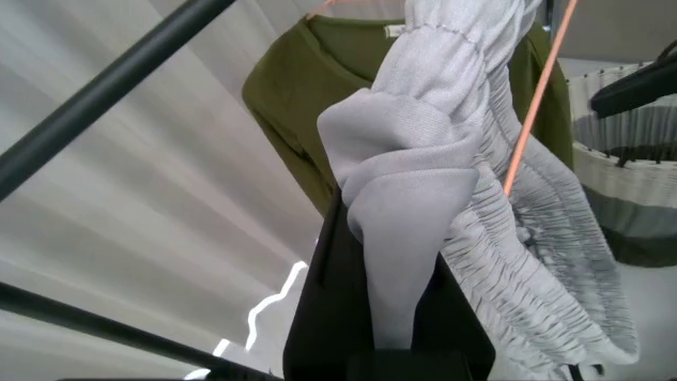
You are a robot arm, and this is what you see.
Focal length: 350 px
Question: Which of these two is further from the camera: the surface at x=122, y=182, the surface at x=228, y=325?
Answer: The surface at x=228, y=325

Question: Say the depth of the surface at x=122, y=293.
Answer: 99.0 centimeters

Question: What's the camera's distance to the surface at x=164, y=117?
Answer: 86.8 centimeters

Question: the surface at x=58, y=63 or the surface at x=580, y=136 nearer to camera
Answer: The surface at x=58, y=63

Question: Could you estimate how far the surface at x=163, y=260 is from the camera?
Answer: 105.1 centimeters

